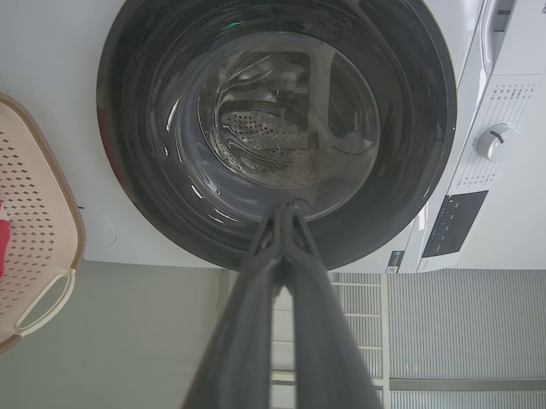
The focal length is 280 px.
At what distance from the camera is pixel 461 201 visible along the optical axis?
0.486 meters

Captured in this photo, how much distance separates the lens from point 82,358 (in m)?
0.696

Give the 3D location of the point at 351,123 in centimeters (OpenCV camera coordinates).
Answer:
(12.1, -12.7, 42.7)

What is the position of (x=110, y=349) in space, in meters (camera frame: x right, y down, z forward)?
(-0.454, 0.405, 0.801)

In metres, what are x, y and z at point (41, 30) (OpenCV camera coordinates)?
(-0.315, -0.237, 0.371)

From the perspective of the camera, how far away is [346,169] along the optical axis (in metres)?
0.463

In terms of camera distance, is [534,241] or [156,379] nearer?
[534,241]

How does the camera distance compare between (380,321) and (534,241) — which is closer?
(534,241)

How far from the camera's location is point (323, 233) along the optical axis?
493mm

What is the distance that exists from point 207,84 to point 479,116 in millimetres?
411

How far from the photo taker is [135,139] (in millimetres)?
415

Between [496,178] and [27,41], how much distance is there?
0.758 metres

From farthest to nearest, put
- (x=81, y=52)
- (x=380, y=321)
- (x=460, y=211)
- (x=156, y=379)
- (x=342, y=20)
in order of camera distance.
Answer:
1. (x=380, y=321)
2. (x=156, y=379)
3. (x=460, y=211)
4. (x=81, y=52)
5. (x=342, y=20)

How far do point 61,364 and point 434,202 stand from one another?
85.3 cm

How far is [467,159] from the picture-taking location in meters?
0.435

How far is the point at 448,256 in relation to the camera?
22.42 inches

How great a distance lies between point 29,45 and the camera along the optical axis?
38.4cm

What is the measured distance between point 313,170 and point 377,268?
0.261 m

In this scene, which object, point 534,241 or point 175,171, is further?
point 534,241

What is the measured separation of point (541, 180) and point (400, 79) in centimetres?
37.5

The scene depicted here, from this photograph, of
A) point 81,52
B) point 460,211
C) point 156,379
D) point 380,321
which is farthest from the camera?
point 380,321

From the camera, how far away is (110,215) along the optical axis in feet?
1.842

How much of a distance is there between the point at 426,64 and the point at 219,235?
0.404 m
